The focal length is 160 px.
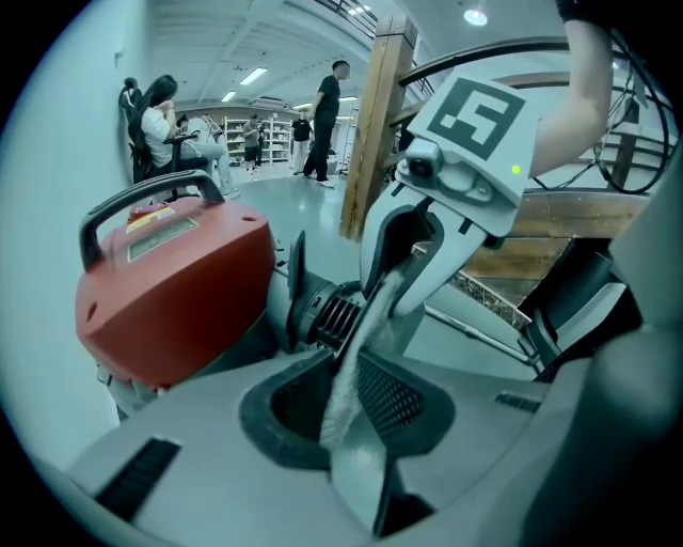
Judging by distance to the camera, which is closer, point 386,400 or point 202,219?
point 386,400

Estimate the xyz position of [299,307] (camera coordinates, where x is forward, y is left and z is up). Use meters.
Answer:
(0.118, 0.032, -0.027)

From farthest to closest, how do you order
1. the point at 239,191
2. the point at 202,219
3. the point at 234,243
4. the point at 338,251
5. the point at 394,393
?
the point at 239,191 > the point at 338,251 > the point at 202,219 > the point at 234,243 > the point at 394,393

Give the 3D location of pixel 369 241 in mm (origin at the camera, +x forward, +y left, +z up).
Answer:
(149, -27, 28)

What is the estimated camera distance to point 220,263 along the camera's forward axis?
0.078 m

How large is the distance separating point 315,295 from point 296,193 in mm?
1819

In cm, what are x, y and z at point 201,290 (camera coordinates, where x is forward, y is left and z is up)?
(7.0, 7.5, -1.0)

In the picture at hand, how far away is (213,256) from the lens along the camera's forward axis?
74mm

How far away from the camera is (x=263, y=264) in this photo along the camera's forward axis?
113 mm

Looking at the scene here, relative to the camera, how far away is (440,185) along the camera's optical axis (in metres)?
0.104

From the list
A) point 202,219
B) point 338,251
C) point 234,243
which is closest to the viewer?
point 234,243

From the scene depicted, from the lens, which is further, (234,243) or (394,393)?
(234,243)

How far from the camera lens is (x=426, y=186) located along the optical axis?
0.114m

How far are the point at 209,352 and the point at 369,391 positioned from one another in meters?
0.101

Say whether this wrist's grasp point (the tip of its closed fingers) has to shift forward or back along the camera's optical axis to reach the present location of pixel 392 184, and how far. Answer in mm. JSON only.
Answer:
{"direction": "forward", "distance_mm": 29}

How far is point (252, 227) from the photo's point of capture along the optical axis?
0.339 ft

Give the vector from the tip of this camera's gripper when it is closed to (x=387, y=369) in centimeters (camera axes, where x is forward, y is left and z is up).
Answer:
(-4.1, -1.4, 0.7)

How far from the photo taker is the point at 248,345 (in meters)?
0.109

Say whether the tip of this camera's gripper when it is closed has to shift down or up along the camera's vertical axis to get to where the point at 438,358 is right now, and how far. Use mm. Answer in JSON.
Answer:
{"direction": "down", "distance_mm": 259}

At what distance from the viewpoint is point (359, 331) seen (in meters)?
0.114

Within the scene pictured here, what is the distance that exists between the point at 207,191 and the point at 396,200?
0.182m

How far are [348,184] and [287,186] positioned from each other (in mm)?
1414

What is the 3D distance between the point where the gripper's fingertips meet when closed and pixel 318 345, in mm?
30

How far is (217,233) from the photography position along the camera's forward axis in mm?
90

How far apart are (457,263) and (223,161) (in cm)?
184.8

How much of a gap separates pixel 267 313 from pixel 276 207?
137.6cm

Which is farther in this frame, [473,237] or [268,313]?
[268,313]
